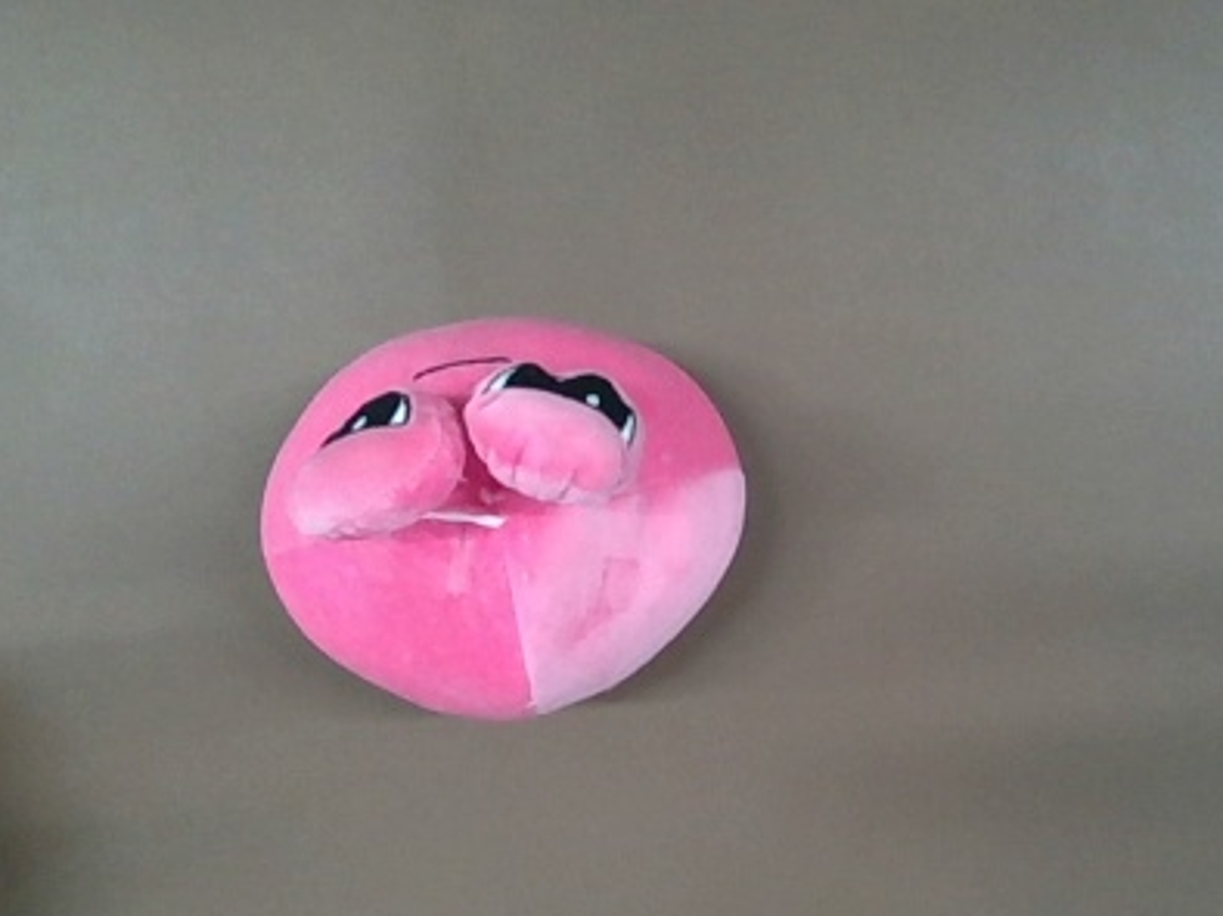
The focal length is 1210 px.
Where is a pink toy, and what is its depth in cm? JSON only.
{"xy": [507, 498], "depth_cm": 40.1}
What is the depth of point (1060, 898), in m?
0.572
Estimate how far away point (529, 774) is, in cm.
56.8
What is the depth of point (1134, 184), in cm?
51.2
